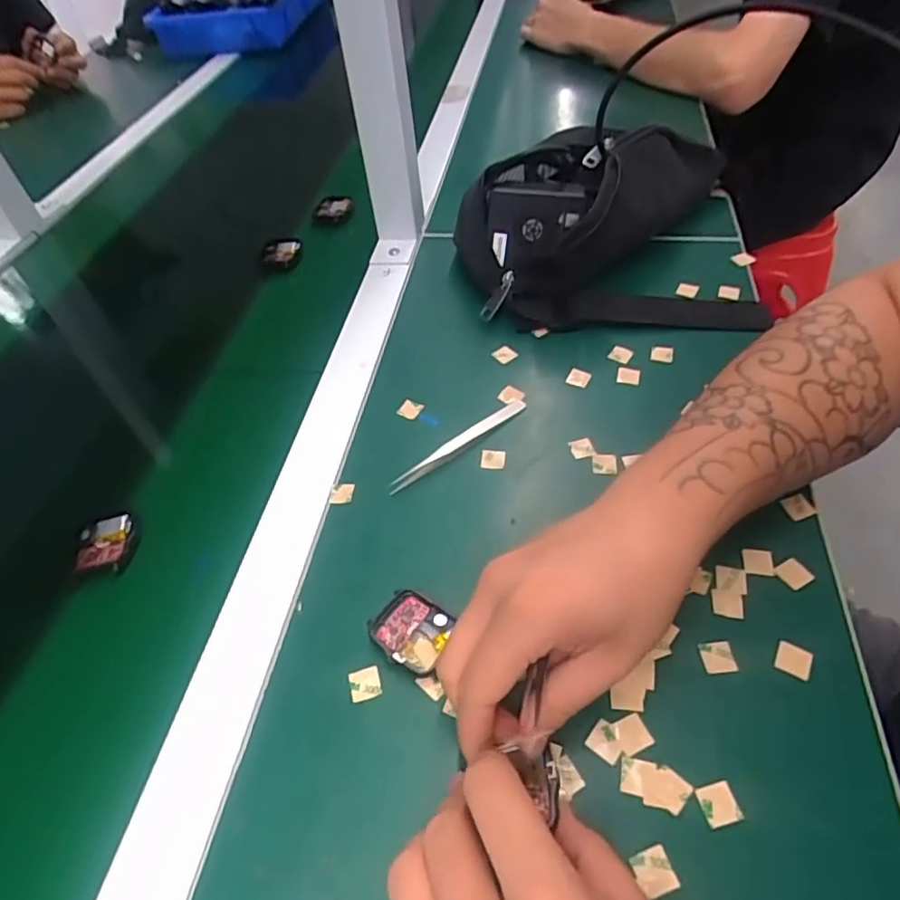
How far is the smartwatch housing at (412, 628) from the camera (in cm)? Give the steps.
Edge pixels: (379, 612), (443, 649)
Physical size parallel to the image plane ~ 3.9 cm
Size in pixels = sqrt((443 - 379)**2 + (649 - 612)**2) = 74 px
Focal length ~ 600 px
Distance from the camera = focal length * physical size / size in pixels = 600 * 3.9 / 74 = 31.6 cm
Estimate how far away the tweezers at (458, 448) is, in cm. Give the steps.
Edge pixels: (389, 489), (523, 402)
Physical size parallel to the image plane ~ 10.9 cm
Size in pixels = sqrt((523 - 389)**2 + (489 - 402)**2) = 160 px
Distance from the camera = focal length * physical size / size in pixels = 600 * 10.9 / 160 = 40.9 cm
